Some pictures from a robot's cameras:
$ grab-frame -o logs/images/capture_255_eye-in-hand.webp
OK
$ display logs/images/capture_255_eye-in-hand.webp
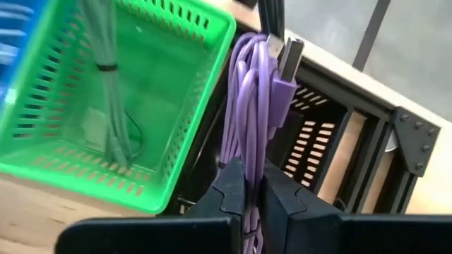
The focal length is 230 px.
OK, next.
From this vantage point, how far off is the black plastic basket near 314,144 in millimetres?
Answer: The black plastic basket near 314,144 lies at roughly 211 millimetres from the camera.
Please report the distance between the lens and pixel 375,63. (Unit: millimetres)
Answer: Pixel 375,63 is at a depth of 1327 millimetres.
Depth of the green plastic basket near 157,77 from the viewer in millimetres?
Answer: The photo places the green plastic basket near 157,77 at a depth of 208 millimetres.
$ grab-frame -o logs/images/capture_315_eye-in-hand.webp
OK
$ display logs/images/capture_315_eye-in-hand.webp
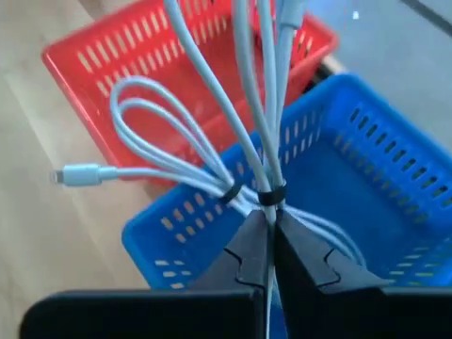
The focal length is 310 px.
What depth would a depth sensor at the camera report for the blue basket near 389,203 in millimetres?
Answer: Seen from the camera, the blue basket near 389,203 lies at a depth of 189 millimetres.
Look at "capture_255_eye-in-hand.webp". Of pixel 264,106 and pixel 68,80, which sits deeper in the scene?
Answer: Of pixel 264,106 and pixel 68,80, the one with the larger depth is pixel 68,80.
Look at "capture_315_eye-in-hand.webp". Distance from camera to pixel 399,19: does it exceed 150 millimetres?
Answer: yes
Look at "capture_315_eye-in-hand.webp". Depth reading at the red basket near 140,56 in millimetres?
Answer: The red basket near 140,56 appears at a camera distance of 232 millimetres.
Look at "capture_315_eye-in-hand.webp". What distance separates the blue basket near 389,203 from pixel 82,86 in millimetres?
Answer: The actual distance between the blue basket near 389,203 and pixel 82,86 is close to 218 millimetres.
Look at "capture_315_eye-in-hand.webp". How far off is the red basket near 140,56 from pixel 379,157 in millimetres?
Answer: distance from pixel 379,157 to the red basket near 140,56 is roughly 182 millimetres
